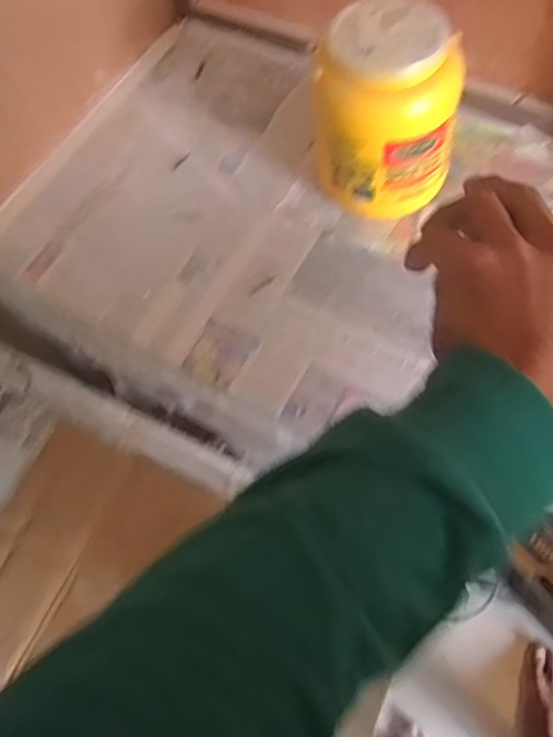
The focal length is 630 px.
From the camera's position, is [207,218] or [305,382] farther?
[207,218]

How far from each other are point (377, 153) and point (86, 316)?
15.29 inches

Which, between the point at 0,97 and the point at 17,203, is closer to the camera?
the point at 0,97

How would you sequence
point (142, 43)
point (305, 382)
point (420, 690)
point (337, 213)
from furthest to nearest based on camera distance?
1. point (420, 690)
2. point (142, 43)
3. point (337, 213)
4. point (305, 382)

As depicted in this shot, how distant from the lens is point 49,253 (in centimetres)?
79.9

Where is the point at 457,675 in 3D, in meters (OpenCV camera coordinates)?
(0.334, 0.556, 1.207)

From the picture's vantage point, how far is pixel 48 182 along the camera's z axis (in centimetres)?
82.9

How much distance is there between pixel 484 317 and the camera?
0.256 meters

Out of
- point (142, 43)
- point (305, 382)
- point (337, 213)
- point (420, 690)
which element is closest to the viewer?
point (305, 382)

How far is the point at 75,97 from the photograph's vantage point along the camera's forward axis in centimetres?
82.9

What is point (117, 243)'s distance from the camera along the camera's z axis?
0.786 metres

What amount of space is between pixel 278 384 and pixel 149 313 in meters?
0.178

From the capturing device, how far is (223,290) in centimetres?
74.2

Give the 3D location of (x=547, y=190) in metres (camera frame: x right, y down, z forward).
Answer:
(0.339, -0.223, 0.758)

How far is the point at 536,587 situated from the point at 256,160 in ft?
2.011

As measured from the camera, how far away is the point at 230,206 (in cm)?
79.0

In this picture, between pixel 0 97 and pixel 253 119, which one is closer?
pixel 0 97

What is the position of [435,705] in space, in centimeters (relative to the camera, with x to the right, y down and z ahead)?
(29.2, 60.7, 120.7)

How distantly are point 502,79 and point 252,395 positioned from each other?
507 mm

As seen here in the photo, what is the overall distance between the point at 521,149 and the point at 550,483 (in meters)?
0.690

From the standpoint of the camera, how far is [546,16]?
670 millimetres

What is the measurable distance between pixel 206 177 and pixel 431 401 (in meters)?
0.653

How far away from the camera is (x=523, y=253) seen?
26.6 cm
